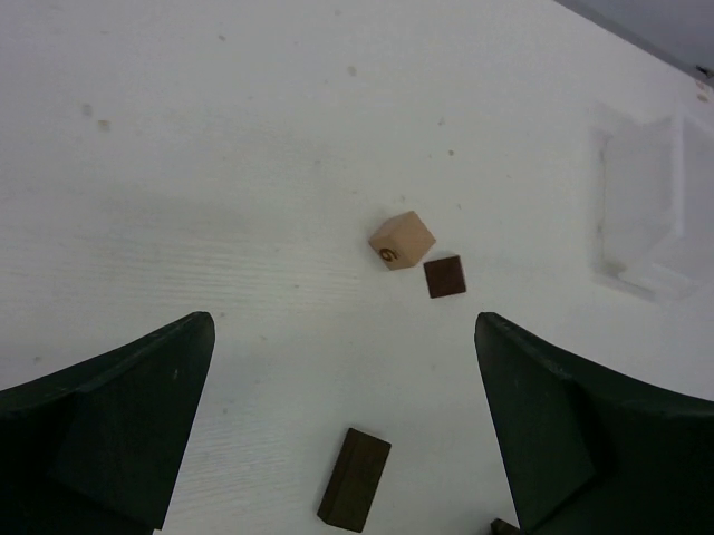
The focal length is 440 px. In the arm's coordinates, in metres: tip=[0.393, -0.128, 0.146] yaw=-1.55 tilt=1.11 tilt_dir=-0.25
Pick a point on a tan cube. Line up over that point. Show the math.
Tan cube: at (402, 240)
Spot straight below the gripper: (238, 350)
Gap right in the image ~ 0.103 m
Gap up in the image ~ 0.078 m
Image right, in the arm's axes = (cos(yaw), sin(yaw)) = (cos(-1.55), sin(-1.55)) = (0.021, -1.000)
Image up, in the arm's axes = (-sin(yaw), cos(yaw)) = (1.000, 0.021)
Move = gap right * image right + gap up * image up = 0.103 * (0.021, -1.000) + 0.078 * (1.000, 0.021) = (0.080, -0.101) m
Target = tip + move = (0.393, -0.128) + (0.080, -0.101) = (0.473, -0.229) m
Distance to move = sqrt(0.080**2 + (-0.101)**2) = 0.129 m
Lined up to begin with (within 0.02 m)? 0.129 >= 0.02, so no
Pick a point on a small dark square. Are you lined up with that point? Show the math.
Small dark square: at (445, 275)
Spot straight below the gripper: (238, 350)
Gap right in the image ~ 0.160 m
Gap up in the image ~ 0.062 m
Image right, in the arm's axes = (cos(yaw), sin(yaw)) = (cos(-1.55), sin(-1.55)) = (0.021, -1.000)
Image up, in the arm's axes = (-sin(yaw), cos(yaw)) = (1.000, 0.021)
Move = gap right * image right + gap up * image up = 0.160 * (0.021, -1.000) + 0.062 * (1.000, 0.021) = (0.065, -0.159) m
Target = tip + move = (0.393, -0.128) + (0.065, -0.159) = (0.458, -0.287) m
Distance to move = sqrt(0.065**2 + (-0.159)**2) = 0.172 m
Lined up (within 0.02 m)? 0.172 >= 0.02, so no
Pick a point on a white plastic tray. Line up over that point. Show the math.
White plastic tray: at (642, 213)
Spot straight below the gripper: (238, 350)
Gap right in the image ~ 0.384 m
Gap up in the image ~ 0.140 m
Image right, in the arm's axes = (cos(yaw), sin(yaw)) = (cos(-1.55), sin(-1.55)) = (0.021, -1.000)
Image up, in the arm's axes = (-sin(yaw), cos(yaw)) = (1.000, 0.021)
Move = gap right * image right + gap up * image up = 0.384 * (0.021, -1.000) + 0.140 * (1.000, 0.021) = (0.148, -0.381) m
Target = tip + move = (0.393, -0.128) + (0.148, -0.381) = (0.541, -0.509) m
Distance to move = sqrt(0.148**2 + (-0.381)**2) = 0.409 m
Lined up to begin with (within 0.02 m)? 0.409 >= 0.02, so no
